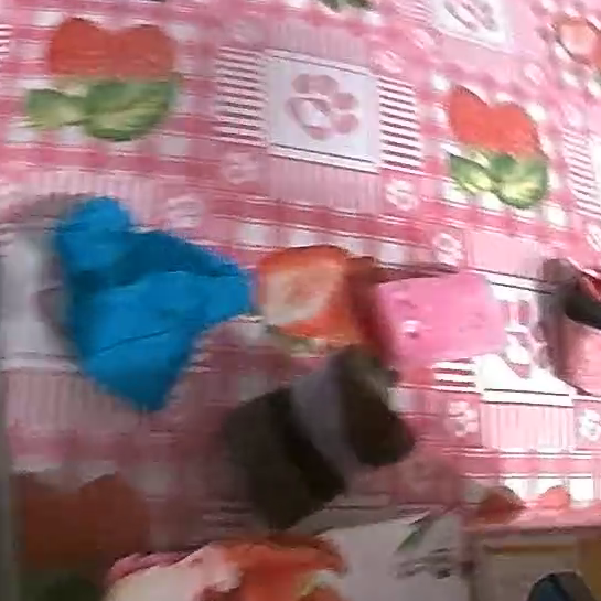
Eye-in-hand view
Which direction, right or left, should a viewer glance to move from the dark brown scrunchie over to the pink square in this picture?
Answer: Right.
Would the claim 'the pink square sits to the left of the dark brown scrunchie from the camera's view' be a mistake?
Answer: Yes.
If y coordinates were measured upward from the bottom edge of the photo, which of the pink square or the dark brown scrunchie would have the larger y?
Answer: The pink square.
